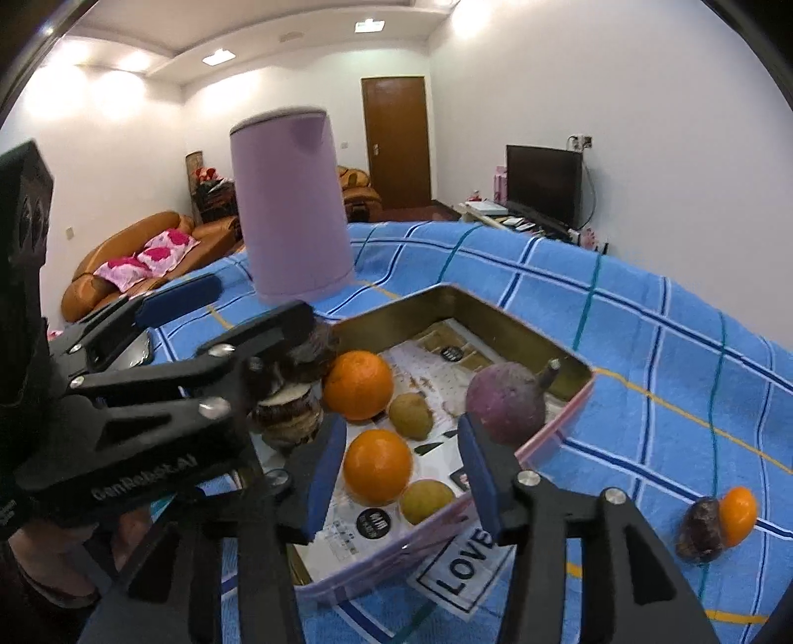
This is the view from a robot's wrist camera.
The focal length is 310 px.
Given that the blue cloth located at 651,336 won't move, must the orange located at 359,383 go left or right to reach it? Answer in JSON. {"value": "right"}
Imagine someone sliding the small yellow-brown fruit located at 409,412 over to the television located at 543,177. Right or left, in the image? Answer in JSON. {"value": "right"}
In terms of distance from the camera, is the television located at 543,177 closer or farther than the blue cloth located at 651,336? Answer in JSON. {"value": "farther"}
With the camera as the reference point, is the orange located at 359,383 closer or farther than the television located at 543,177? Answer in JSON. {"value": "closer"}
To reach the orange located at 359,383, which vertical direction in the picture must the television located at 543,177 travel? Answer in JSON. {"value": "down"}
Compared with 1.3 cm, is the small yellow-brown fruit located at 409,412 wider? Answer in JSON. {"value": true}
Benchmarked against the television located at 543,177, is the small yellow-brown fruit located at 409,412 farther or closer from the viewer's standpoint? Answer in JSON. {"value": "closer"}
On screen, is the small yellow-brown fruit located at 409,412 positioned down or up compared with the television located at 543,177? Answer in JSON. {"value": "down"}
